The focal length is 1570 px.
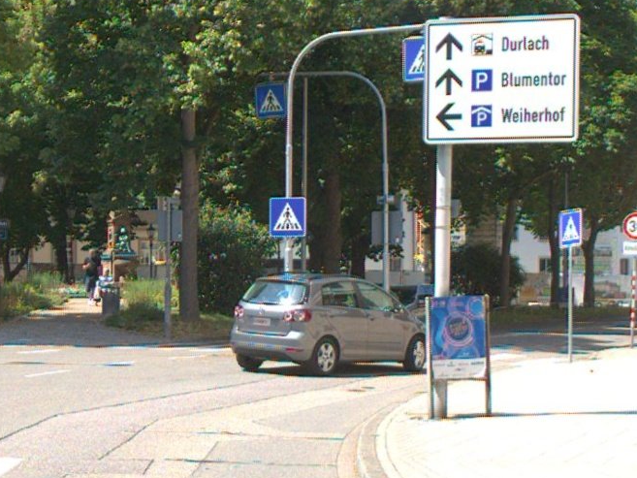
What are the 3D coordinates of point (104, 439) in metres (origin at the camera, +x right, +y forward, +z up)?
(-2.10, 15.20, -1.88)

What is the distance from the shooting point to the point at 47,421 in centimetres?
1689

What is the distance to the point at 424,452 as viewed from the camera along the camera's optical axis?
13.6 meters

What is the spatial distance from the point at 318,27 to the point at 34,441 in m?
25.9

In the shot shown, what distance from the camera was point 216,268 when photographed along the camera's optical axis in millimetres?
46993

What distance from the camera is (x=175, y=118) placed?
4302cm

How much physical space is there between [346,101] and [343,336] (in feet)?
59.0

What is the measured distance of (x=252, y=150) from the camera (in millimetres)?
48017

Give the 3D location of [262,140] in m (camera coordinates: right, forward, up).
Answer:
(-1.72, 47.73, 2.87)

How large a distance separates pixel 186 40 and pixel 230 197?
1172cm

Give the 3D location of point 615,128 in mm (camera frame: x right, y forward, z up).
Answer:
(11861, 65347, 4253)

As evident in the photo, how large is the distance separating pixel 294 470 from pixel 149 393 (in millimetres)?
7998

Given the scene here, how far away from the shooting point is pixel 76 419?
17.2 metres

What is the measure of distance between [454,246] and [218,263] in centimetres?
2595

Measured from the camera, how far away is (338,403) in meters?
20.4

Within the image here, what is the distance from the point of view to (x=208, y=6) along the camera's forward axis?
36997 mm

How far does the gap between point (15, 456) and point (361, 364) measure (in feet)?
48.3

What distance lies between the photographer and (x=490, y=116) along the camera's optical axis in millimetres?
17052
